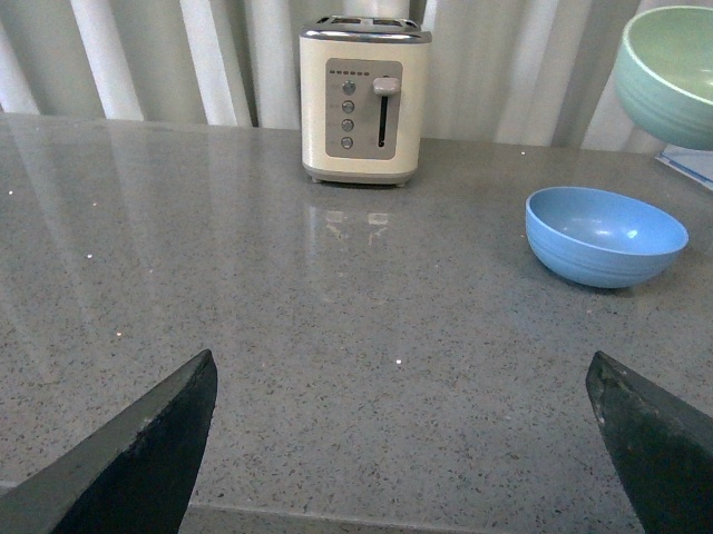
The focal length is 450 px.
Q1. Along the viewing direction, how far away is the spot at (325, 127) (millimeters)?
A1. 528 mm

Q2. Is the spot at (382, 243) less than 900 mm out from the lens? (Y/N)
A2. Y

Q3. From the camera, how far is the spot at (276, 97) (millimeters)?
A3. 757 mm

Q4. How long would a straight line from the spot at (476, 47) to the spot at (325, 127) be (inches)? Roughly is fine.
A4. 14 in

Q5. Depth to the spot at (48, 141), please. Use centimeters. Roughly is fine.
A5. 69 cm

